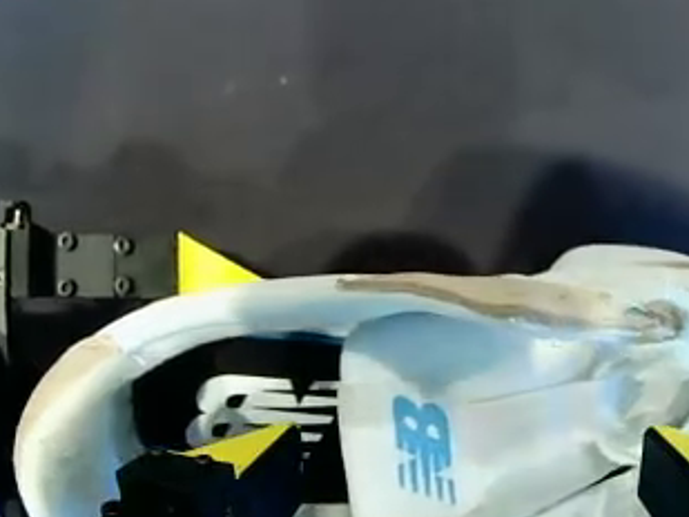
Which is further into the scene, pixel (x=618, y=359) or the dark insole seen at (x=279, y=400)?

dark insole seen at (x=279, y=400)

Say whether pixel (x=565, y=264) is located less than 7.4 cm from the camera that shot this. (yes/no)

no

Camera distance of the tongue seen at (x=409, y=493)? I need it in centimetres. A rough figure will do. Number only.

10

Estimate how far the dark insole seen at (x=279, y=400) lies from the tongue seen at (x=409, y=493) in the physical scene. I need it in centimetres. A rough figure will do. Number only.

7

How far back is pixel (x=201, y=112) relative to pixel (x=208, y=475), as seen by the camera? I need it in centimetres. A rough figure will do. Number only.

12

